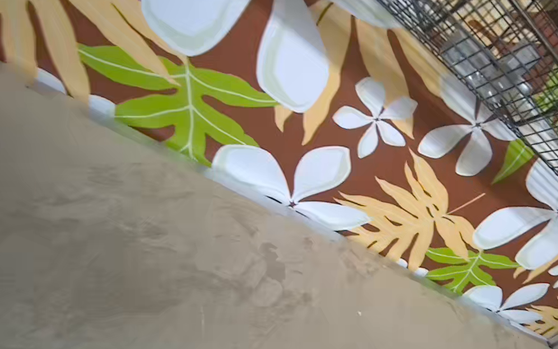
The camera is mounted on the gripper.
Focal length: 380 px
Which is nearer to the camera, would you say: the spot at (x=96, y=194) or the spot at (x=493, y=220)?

The spot at (x=96, y=194), it seems.

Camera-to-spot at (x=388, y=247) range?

The depth is 583 mm.

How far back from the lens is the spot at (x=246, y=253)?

Roughly 426 mm from the viewpoint.

